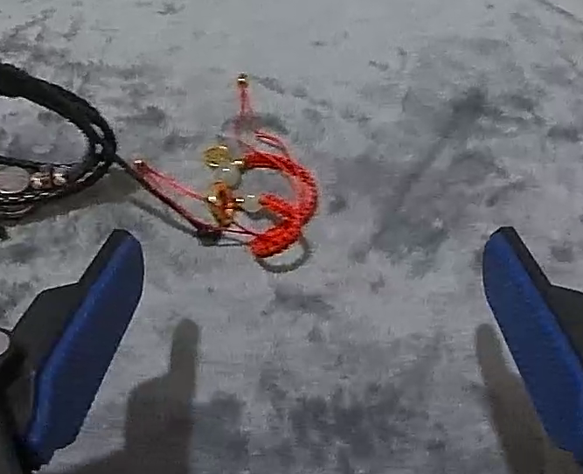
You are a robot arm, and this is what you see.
The actual distance between the surface at column 170, row 167 and the surface at column 433, row 456 is close to 12.7 centimetres.
The distance from the camera to the surface at column 183, row 12 comes out to 23.4 centimetres.
In this image, the depth of the surface at column 437, row 304 is roughly 16.0 centimetres.
The picture puts the surface at column 170, row 167 at a depth of 18.7 centimetres.
Out of the surface at column 442, row 239 and the surface at column 433, row 456, the one further from the camera is the surface at column 442, row 239.
From the viewpoint of this photo, the surface at column 400, row 452 is 13.4 centimetres away.
The depth of the surface at column 475, row 4 is 24.0 centimetres.
The Euclidean distance from the surface at column 183, row 12 to the surface at column 400, row 452 measures 20.6 centimetres.
